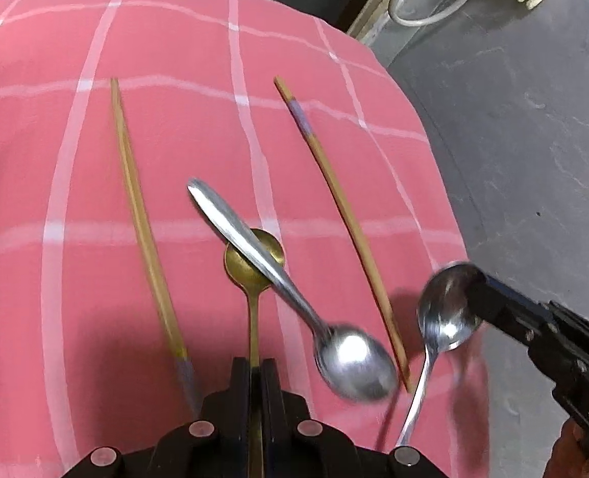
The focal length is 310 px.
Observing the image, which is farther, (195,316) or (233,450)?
(195,316)

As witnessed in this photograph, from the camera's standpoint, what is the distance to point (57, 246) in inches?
4.15

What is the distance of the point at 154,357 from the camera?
10.8 centimetres

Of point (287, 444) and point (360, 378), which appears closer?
point (287, 444)

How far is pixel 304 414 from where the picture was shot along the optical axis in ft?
0.266

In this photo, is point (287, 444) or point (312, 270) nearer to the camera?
point (287, 444)

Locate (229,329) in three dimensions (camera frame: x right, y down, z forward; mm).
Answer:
(-27, 39, 127)

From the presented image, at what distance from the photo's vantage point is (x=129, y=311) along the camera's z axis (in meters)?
0.110

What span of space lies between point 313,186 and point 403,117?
6.68 inches

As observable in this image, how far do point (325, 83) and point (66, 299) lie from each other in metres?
0.245

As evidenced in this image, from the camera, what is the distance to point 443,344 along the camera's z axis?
13.7 centimetres

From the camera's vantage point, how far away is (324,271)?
162 millimetres

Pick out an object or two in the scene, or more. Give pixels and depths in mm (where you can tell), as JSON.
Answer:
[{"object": "grey floor", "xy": [539, 137]}, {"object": "pink checked cloth", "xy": [18, 178], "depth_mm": 107}, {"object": "loose silver spoon", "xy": [258, 264], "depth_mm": 137}]

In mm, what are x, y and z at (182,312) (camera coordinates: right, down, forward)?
(-46, 30, 121)

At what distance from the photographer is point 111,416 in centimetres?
8.9

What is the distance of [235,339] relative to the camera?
0.126 meters

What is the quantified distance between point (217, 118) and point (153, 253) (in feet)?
0.312
